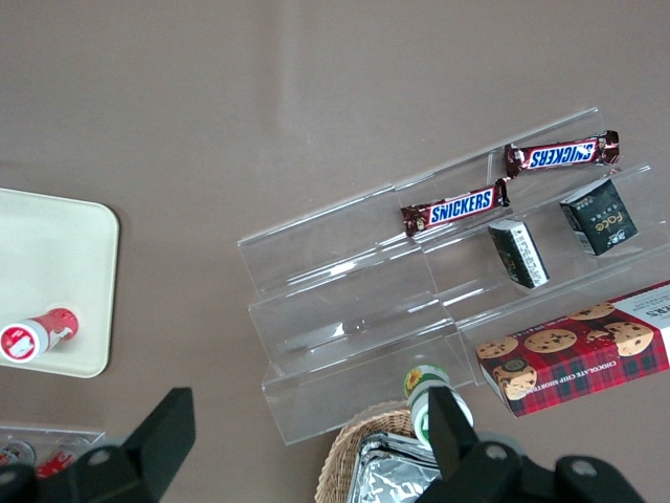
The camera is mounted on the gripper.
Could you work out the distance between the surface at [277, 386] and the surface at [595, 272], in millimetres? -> 410 millimetres
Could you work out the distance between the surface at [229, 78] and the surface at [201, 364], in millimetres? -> 403 millimetres
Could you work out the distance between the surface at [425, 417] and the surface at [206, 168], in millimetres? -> 427 millimetres
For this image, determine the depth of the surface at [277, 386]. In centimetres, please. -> 49.5 centimetres
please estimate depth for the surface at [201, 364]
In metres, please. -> 0.607 metres
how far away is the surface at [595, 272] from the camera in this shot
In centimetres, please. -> 51.3 centimetres
